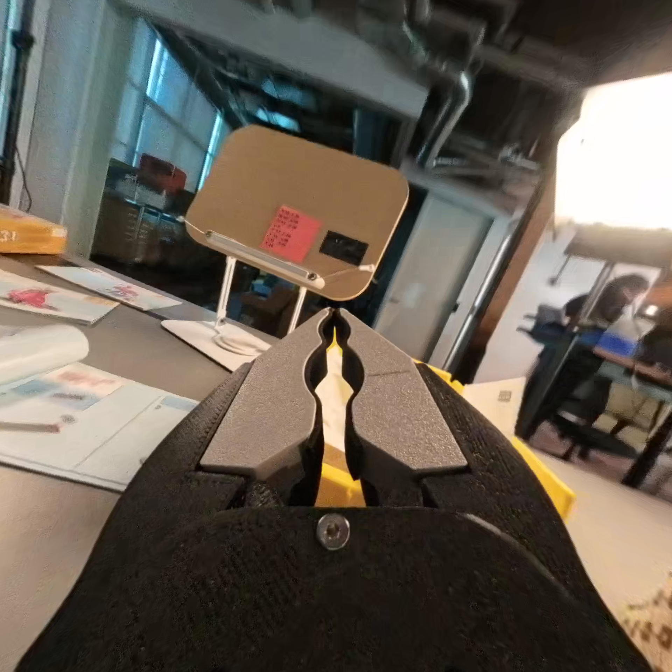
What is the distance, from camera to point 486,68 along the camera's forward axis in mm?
2518

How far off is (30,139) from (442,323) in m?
4.88

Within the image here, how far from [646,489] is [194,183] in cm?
657.1

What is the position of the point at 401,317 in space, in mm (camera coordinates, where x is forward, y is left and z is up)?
(4151, -961, 265)

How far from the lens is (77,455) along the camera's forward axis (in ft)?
0.63

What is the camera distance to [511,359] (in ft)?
15.08

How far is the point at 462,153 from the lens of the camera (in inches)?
121.88

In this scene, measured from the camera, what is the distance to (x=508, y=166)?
2.78 metres

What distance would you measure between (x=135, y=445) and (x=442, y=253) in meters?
4.26

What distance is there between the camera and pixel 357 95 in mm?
2511

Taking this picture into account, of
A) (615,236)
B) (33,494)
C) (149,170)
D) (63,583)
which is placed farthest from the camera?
(149,170)

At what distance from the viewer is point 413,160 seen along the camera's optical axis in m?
3.42

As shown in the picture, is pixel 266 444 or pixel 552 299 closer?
pixel 266 444

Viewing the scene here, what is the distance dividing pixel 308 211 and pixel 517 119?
3317 millimetres

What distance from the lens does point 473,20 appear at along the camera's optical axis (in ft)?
6.53

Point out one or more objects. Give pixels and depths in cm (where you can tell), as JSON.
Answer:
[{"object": "pink note", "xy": [293, 235], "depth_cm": 45.7}, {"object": "yellow bin", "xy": [545, 483]}]

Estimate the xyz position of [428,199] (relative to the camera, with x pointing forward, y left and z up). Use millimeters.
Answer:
(3819, -1259, 1852)

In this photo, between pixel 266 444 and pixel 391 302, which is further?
pixel 391 302
